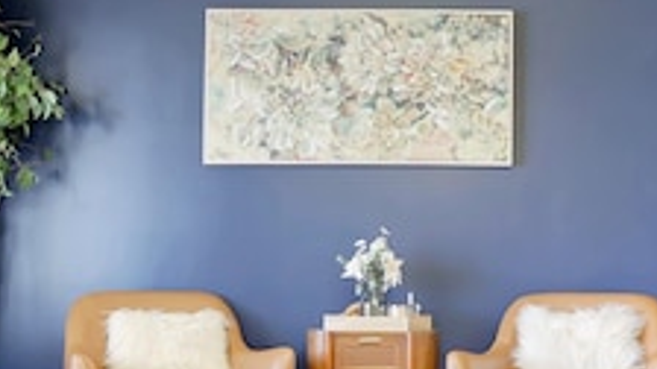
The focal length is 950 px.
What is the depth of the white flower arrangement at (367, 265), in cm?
387.1
